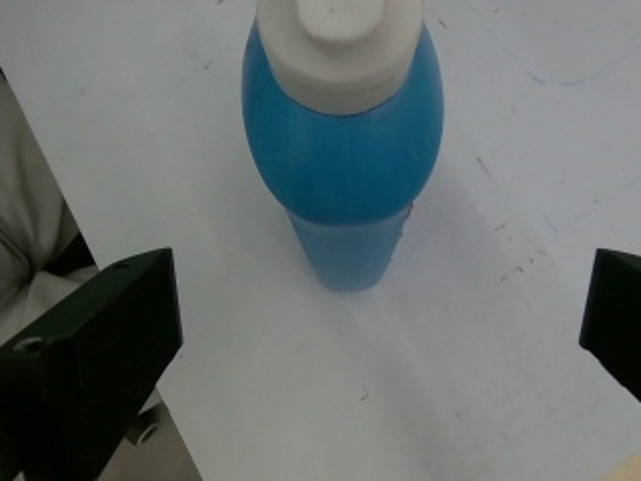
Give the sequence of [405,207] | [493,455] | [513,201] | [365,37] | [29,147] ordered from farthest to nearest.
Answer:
[29,147]
[513,201]
[493,455]
[405,207]
[365,37]

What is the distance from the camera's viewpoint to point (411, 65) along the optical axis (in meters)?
0.10

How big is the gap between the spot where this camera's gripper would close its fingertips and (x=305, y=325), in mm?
154

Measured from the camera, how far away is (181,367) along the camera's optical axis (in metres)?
0.26

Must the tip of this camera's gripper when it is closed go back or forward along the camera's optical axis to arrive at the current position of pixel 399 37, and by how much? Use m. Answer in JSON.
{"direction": "back", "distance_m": 0.033}

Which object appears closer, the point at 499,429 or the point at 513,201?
the point at 499,429

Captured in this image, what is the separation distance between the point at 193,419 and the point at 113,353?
19.9 cm

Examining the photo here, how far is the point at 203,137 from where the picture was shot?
0.943ft

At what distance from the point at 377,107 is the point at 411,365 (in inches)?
7.46

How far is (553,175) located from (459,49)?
0.346ft

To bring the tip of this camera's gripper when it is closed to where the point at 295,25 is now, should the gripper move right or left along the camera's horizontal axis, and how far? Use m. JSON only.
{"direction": "left", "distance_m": 0.018}

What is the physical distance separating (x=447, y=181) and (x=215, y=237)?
149mm

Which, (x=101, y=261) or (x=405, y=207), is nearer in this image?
(x=405, y=207)

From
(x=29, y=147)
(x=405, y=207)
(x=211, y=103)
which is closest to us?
(x=405, y=207)

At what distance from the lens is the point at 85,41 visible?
309mm

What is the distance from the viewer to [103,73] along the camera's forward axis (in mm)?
303

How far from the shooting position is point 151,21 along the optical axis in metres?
0.31

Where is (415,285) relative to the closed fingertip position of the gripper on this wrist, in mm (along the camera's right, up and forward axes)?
(43, -20, 146)

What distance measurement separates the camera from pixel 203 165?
283 mm

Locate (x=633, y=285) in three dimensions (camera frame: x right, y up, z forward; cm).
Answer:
(6.0, -0.9, 8.0)

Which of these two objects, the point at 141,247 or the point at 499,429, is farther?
the point at 141,247

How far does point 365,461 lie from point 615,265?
0.20 meters

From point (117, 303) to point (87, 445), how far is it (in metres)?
0.02

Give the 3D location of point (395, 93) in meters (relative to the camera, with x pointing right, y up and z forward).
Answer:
(0.016, 0.032, 0.093)

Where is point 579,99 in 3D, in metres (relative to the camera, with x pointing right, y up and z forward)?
(0.170, 0.093, 0.277)

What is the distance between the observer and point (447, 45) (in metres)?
0.29

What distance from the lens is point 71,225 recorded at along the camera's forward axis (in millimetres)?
497
